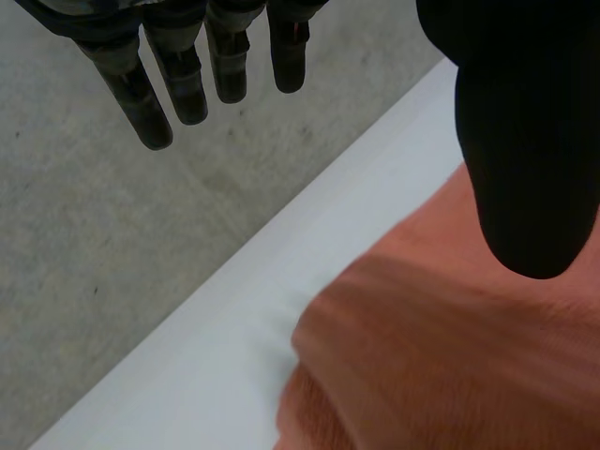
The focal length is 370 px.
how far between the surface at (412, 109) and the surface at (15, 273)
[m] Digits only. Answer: 0.626
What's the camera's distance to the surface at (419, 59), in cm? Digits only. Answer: 77.7
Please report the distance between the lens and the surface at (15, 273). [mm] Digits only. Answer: 476
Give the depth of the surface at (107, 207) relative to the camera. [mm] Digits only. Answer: 523
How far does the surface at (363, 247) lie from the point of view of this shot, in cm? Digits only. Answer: 31.7
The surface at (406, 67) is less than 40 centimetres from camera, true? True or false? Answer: false
